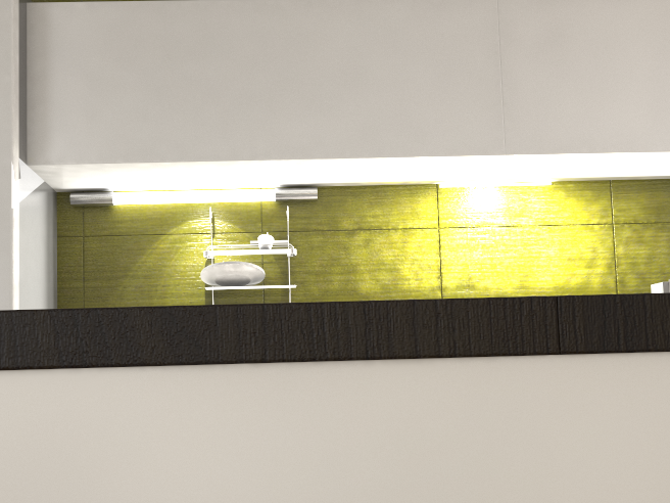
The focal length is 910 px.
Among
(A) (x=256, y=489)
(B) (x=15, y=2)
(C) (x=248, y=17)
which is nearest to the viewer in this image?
(A) (x=256, y=489)

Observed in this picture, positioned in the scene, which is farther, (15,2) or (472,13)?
(472,13)

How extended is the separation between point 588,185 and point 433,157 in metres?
0.61

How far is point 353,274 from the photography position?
266 centimetres

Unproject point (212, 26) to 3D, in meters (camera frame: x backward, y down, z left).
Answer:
(-2.39, -0.59, 0.32)

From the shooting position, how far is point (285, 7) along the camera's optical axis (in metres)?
2.41

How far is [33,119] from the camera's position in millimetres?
2317

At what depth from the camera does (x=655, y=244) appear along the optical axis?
2.74 meters

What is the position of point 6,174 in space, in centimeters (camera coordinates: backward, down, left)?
(-216, -19, 79)

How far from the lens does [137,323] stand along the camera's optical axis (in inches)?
31.4

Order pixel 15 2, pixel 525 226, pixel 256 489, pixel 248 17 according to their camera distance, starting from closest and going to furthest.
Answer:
pixel 256 489, pixel 15 2, pixel 248 17, pixel 525 226

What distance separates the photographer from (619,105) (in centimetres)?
244

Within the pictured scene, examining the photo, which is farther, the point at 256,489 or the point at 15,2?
the point at 15,2

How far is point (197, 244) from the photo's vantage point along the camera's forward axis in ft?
8.65

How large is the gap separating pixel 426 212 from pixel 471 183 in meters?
0.16

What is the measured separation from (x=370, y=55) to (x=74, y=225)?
980 mm

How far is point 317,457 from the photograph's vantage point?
2.62ft

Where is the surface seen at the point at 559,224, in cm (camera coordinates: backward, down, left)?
(-273, -8, -66)

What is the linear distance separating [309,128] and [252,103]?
0.53 feet

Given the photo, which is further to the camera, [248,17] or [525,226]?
[525,226]

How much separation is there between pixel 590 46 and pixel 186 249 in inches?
49.0

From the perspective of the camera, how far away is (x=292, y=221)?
8.75 feet

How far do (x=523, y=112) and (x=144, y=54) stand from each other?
1.00 meters
